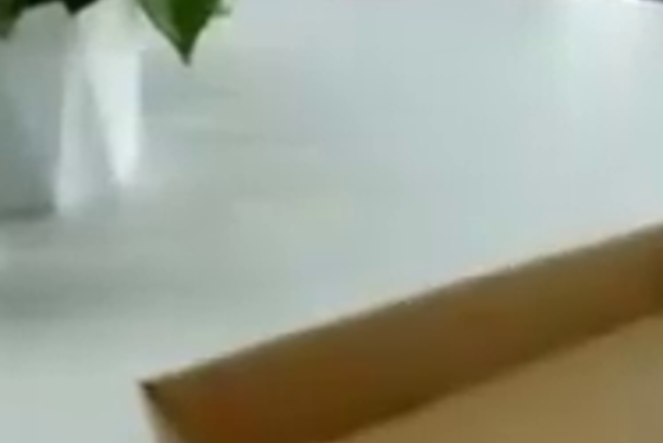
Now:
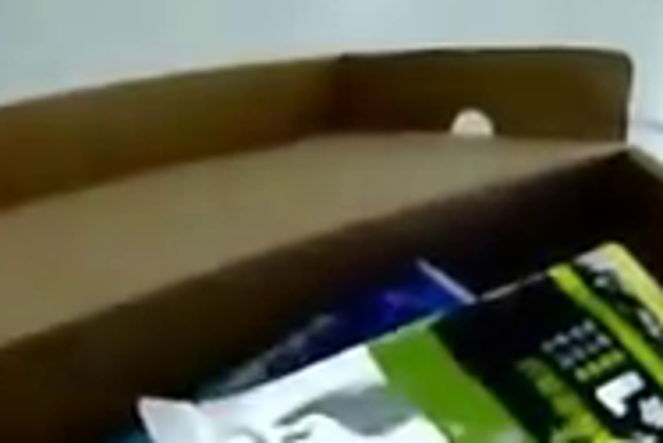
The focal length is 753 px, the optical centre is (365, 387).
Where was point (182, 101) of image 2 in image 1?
[615, 268]
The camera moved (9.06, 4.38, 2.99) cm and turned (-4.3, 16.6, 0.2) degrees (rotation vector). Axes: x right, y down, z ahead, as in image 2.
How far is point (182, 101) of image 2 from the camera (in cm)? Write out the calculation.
Same point in image 1: (615, 268)
Lens distortion: too large to triangulate
Depth by eye: about 28.8 cm
